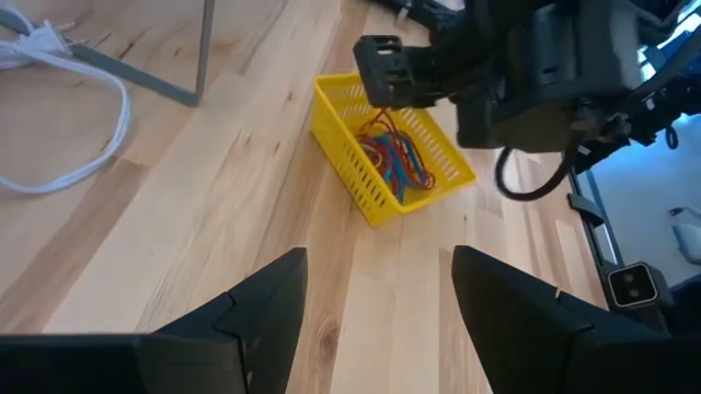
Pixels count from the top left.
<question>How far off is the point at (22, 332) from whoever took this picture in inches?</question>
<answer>7.7</answer>
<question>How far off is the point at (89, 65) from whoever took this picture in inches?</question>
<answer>12.0</answer>
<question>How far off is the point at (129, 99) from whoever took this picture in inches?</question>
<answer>11.9</answer>
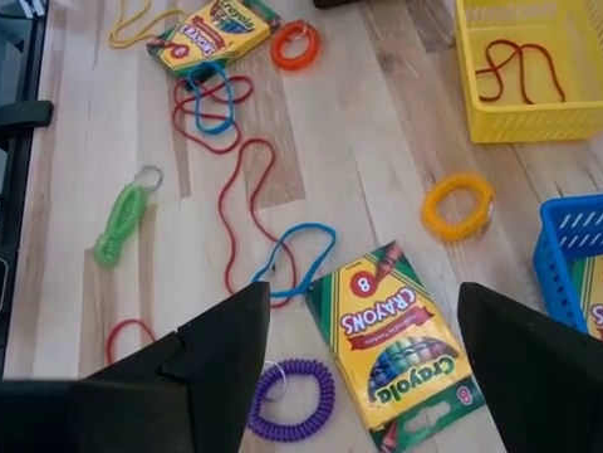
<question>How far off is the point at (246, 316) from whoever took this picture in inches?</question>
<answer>3.3</answer>
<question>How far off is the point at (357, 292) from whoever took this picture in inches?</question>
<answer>10.5</answer>
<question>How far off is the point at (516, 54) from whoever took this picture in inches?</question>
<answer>13.4</answer>
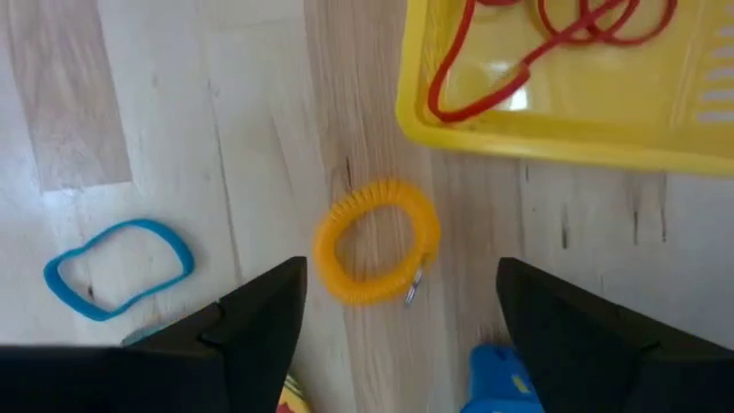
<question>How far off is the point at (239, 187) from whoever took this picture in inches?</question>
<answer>6.4</answer>
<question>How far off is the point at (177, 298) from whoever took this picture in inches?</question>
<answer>6.8</answer>
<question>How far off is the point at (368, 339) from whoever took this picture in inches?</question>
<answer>6.5</answer>
